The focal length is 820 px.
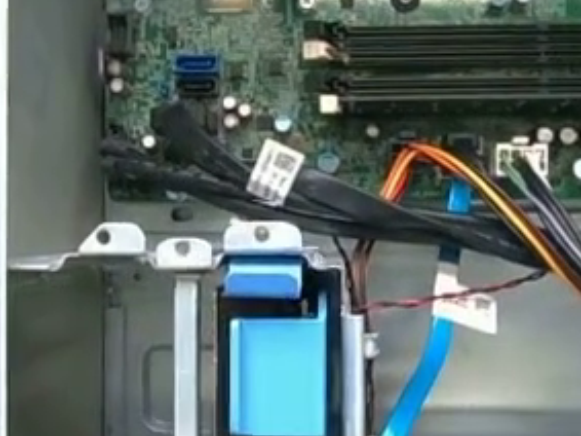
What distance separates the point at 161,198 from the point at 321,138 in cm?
6.9

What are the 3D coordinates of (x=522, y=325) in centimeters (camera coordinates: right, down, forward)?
(9.5, 4.4, 33.4)

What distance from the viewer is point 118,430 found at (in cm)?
33.8

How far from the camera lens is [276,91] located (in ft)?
1.056

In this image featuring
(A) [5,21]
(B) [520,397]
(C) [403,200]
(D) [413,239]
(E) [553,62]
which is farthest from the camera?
(B) [520,397]

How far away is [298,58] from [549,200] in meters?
0.113

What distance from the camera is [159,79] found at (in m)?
0.325

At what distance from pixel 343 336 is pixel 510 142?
14.2 centimetres

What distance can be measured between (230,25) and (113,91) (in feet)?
0.175

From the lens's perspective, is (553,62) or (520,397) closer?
(553,62)

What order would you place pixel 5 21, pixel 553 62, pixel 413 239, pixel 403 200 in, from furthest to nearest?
pixel 553 62 → pixel 403 200 → pixel 413 239 → pixel 5 21

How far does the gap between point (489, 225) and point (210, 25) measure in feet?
0.450

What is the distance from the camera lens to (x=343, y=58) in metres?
0.312

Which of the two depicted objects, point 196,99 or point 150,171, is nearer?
point 150,171

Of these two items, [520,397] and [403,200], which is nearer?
[403,200]

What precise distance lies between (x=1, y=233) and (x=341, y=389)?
85 mm

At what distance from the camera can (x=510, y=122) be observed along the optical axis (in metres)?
0.309

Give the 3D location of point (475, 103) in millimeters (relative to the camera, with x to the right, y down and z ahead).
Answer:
(67, -41, 296)

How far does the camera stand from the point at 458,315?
0.887ft

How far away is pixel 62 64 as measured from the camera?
274mm

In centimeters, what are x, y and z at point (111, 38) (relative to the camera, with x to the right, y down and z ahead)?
(-7.0, -7.1, 32.0)

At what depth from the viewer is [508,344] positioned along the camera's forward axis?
334 millimetres

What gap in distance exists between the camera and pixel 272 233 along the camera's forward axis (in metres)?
0.181
